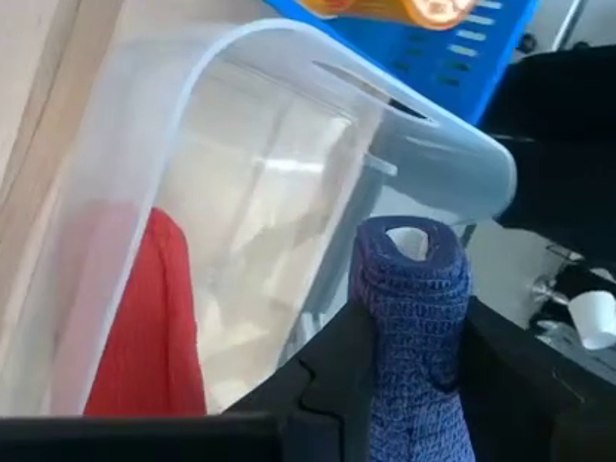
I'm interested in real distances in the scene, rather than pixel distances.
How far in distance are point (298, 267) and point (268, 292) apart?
0.069 feet

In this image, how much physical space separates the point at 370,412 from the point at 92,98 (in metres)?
0.148

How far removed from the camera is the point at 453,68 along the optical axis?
201mm

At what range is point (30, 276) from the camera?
0.194 m

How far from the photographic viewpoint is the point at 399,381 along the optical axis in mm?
93

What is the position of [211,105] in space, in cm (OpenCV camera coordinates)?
(-3.9, -5.1, 20.5)

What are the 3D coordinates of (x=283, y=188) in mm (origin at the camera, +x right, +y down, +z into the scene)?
(-11, -21, 242)

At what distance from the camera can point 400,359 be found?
0.092 m

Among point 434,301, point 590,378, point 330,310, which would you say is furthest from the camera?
point 330,310

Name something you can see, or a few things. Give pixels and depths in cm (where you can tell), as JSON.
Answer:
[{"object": "blue-purple bandage roll", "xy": [407, 320], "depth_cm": 9.1}, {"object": "clear plastic container", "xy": [268, 157]}]

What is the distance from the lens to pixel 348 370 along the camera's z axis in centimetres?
7.0

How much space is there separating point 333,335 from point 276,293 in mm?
186

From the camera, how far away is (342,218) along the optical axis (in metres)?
0.269

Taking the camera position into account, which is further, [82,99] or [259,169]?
[259,169]

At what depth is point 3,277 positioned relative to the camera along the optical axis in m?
0.190

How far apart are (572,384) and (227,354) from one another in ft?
0.736

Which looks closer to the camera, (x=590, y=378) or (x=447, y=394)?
(x=590, y=378)

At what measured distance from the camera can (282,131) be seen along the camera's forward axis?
0.229 meters
